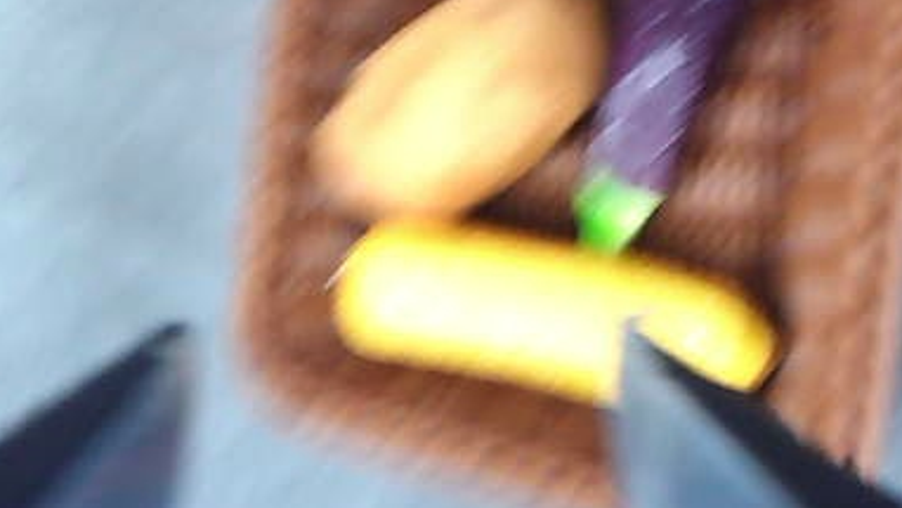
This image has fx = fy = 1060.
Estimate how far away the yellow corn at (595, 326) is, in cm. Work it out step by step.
Actual size ≈ 13.4 cm
Endpoints: (336, 274), (767, 361)
Size in pixels = √((767 - 336)² + (361 - 274)²) = 440 px
Distance = focal length × actual size / size in pixels = 1060 × 13.4 / 440 = 32.3 cm
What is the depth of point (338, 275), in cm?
36.5
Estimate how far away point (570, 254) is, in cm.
32.0
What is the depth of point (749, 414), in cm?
10.6
